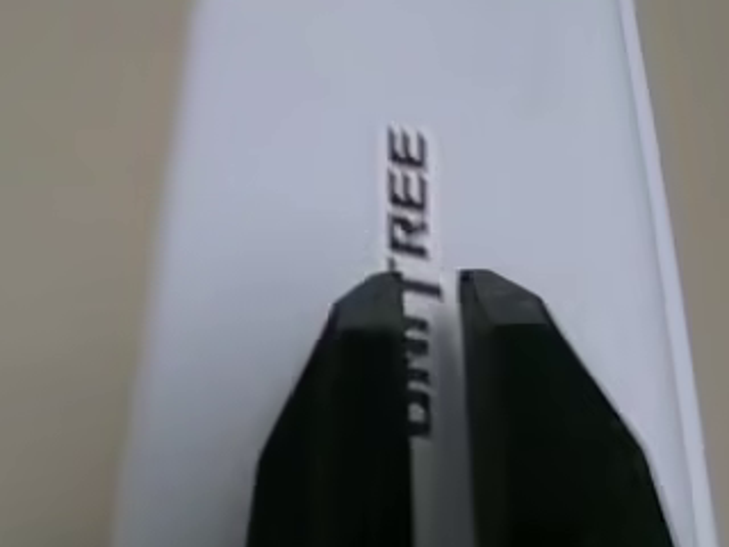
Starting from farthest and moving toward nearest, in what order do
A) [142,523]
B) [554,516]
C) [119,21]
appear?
[119,21] → [142,523] → [554,516]

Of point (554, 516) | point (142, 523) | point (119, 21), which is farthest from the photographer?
point (119, 21)

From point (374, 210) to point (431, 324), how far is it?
0.023 m

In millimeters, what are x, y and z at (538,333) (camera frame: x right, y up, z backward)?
(20, -7, -106)

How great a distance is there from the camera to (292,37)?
0.182m

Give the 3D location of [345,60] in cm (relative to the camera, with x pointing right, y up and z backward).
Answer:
(-0.4, 4.1, -17.2)

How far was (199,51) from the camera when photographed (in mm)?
188

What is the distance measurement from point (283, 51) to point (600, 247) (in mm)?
73

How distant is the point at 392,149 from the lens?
0.531ft

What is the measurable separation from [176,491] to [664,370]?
85mm

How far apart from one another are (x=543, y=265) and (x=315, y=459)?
73mm

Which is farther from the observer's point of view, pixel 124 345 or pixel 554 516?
pixel 124 345

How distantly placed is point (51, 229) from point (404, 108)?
7.0cm

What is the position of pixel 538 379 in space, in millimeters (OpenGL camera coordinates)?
(19, -12, -99)

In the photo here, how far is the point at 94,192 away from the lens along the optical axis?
174 mm

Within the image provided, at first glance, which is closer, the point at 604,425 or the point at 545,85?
the point at 604,425

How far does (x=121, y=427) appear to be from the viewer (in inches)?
6.05

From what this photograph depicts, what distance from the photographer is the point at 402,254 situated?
0.152 metres

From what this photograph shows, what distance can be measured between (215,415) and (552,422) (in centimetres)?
6.8

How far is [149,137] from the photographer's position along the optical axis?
0.592 feet

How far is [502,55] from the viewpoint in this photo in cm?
17.9

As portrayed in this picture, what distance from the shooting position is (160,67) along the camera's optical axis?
190 millimetres

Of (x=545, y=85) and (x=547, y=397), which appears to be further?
(x=545, y=85)
